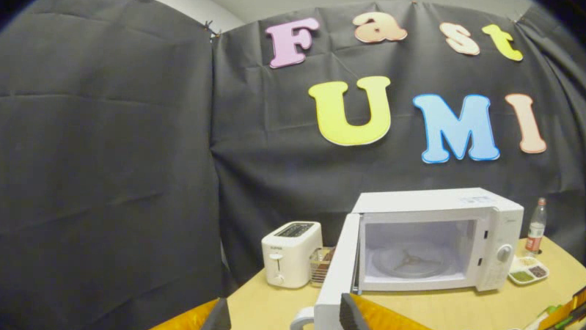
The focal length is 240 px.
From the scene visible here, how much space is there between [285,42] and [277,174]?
79.2 centimetres

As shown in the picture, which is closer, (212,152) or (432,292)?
(432,292)

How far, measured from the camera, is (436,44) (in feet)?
2.625

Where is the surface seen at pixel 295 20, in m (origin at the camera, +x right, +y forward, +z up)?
(0.026, 1.071, 0.920)

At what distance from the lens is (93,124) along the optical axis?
573 millimetres

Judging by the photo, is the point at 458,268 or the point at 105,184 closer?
the point at 458,268

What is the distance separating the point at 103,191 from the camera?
57.8 centimetres

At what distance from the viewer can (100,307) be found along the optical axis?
41.8 cm

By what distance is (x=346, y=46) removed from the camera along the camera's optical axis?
3.174ft

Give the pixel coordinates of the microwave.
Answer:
(437, 241)

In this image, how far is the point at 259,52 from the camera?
111.6 cm

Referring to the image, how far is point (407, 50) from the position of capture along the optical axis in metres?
0.856

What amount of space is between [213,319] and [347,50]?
116.3 centimetres

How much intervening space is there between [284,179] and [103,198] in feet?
2.376

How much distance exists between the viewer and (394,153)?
88.8 cm

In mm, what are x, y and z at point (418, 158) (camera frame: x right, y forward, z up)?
(507, 858, 44)

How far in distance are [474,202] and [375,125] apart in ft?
1.788

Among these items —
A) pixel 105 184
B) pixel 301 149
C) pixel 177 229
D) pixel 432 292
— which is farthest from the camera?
pixel 301 149
